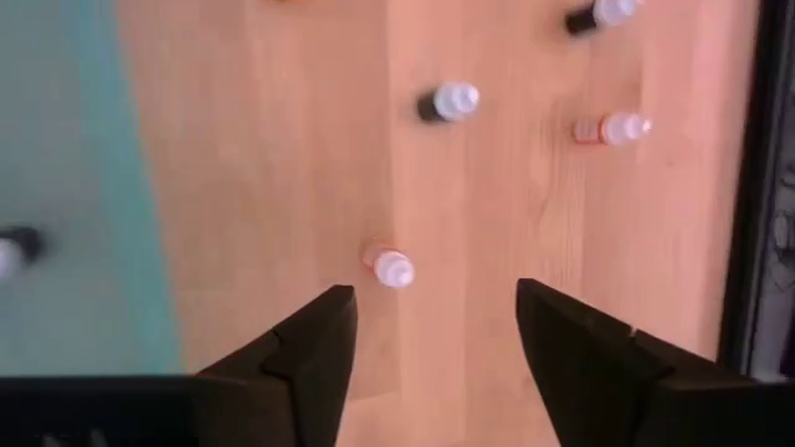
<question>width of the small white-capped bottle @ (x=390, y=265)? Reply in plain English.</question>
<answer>Edge to edge, the small white-capped bottle @ (x=390, y=265) spans 0.019 m.</answer>
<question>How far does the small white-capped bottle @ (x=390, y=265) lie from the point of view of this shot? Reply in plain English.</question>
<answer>The estimated depth of the small white-capped bottle @ (x=390, y=265) from the camera is 0.211 m.</answer>
